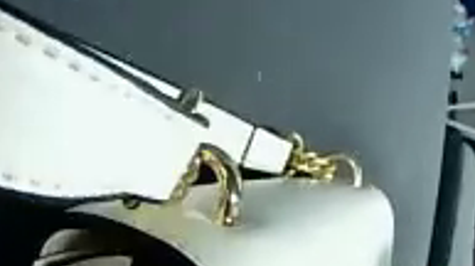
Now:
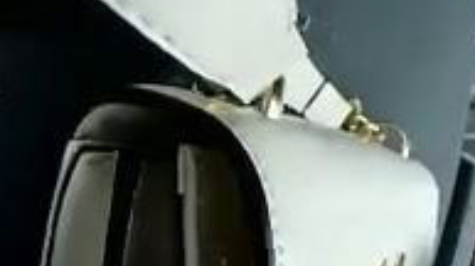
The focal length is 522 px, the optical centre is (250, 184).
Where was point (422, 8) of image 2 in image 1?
[377, 12]
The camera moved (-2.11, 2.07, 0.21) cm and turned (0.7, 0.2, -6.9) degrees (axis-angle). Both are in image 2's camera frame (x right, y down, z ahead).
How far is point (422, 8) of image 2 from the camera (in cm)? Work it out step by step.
Match in image 1: (377, 12)
Lens distortion: too large to triangulate
Depth by eye: about 34.4 cm
